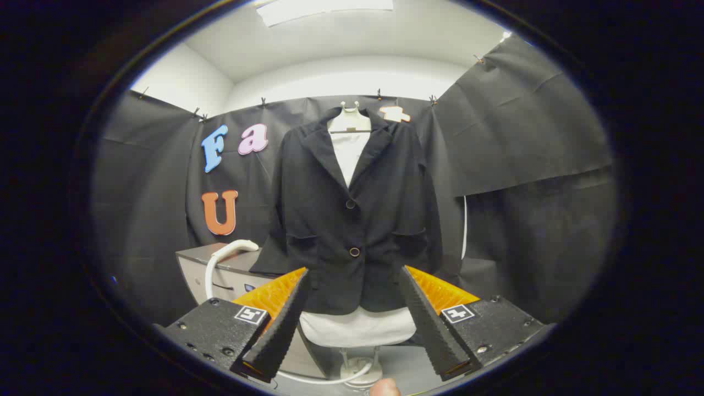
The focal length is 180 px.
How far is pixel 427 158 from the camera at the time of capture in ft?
3.358

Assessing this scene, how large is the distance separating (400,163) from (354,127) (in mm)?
185

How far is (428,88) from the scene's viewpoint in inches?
41.44

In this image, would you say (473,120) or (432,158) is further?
(432,158)

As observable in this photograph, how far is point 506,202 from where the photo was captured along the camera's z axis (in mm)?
571

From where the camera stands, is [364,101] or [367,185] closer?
[367,185]

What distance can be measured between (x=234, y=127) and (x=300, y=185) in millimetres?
1014

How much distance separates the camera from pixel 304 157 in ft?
1.417

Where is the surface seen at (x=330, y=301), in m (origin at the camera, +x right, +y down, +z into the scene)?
(-0.062, 0.270, 0.347)

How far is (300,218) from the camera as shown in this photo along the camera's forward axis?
396 mm

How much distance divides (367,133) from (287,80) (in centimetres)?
119.2

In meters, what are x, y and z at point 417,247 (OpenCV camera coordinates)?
(0.140, 0.126, 0.382)

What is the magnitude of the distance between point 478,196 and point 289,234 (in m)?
0.903

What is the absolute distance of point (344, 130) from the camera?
1.561ft

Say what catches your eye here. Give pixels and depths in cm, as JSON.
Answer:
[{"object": "soft jacket", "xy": [352, 220], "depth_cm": 40.0}, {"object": "table", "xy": [220, 275], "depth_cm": 37.3}, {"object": "garment steamer", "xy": [228, 252], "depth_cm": 49.6}]

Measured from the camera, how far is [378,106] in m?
1.006

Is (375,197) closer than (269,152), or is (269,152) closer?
(375,197)

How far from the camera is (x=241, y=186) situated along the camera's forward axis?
89.9 cm
